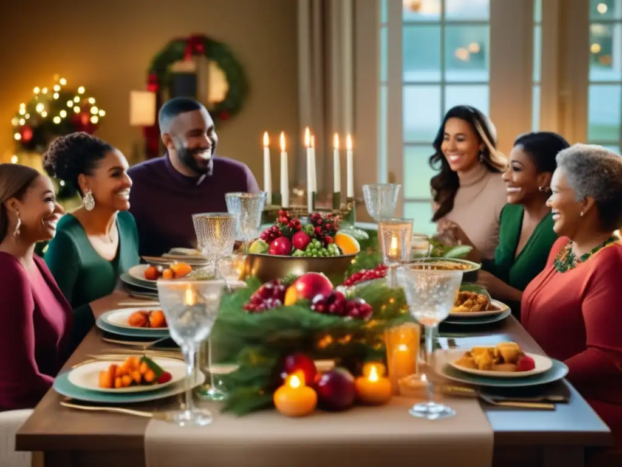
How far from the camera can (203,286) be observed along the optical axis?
1291 mm

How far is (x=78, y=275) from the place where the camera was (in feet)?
8.25

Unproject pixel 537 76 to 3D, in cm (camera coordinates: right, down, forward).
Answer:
(125, -86, 491)

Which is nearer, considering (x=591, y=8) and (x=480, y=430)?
(x=480, y=430)

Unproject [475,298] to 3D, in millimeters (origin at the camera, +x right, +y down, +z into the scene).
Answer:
(379, 149, 2045)

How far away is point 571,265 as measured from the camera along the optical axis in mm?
2166

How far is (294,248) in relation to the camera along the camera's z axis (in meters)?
2.13

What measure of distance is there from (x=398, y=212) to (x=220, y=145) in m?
1.36

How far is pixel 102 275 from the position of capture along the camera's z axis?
2.56 metres

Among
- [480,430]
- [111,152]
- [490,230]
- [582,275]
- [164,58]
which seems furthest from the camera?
[164,58]

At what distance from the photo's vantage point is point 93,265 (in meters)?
2.53

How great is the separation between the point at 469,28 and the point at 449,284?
360cm

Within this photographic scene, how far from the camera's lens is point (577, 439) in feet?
4.18

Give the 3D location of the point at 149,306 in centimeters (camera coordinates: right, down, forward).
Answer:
(-40, 18, 219)

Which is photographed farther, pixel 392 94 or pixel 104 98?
pixel 104 98

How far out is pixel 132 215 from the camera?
318cm

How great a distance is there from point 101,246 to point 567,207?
1321 mm

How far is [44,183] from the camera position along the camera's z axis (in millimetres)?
2100

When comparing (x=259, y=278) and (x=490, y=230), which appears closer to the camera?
(x=259, y=278)

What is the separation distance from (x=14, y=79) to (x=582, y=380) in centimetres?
472

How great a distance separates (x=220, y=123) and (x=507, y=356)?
428 cm

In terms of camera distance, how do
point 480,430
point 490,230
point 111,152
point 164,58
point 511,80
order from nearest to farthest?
point 480,430 < point 111,152 < point 490,230 < point 511,80 < point 164,58

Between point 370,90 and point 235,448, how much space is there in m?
3.73
